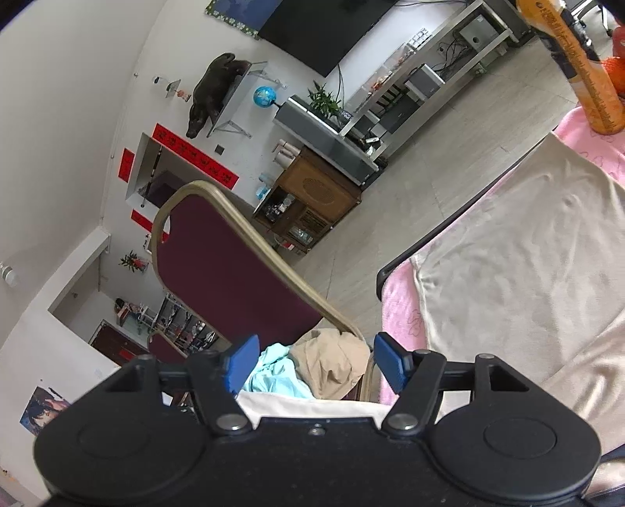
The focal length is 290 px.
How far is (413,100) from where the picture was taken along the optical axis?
183.9cm

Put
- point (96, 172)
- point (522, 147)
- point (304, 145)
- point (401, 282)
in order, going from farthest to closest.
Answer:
point (96, 172) > point (304, 145) > point (522, 147) > point (401, 282)

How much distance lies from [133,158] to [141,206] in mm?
728

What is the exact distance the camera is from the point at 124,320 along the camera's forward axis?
4455 millimetres

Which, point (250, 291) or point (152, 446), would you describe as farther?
point (250, 291)

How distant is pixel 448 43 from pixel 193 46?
212.2cm

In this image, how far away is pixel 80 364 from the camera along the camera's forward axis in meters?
2.343

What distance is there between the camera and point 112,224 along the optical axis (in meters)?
3.474

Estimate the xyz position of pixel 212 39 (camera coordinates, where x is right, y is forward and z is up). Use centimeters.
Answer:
(-90.2, 176.1, 196.5)

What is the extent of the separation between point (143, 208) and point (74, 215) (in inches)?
40.78

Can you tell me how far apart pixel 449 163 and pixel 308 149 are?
1194 millimetres

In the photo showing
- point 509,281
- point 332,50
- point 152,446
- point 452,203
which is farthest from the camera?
point 332,50

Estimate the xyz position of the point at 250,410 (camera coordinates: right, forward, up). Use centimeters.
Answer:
(-11.1, 42.4, -22.9)

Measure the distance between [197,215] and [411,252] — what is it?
1.562ft

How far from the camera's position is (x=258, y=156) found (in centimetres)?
251.8

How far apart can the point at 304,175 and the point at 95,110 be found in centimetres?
233.3

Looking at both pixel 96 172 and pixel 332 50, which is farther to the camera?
pixel 96 172

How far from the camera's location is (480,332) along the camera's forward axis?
35.3 cm

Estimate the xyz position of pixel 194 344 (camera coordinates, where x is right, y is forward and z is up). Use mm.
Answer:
(-2079, 4444, -1256)

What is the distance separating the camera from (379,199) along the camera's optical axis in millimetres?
2028

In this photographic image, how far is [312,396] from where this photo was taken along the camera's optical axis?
417mm

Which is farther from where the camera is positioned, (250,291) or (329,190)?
(329,190)

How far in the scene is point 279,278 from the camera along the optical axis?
58.1 cm
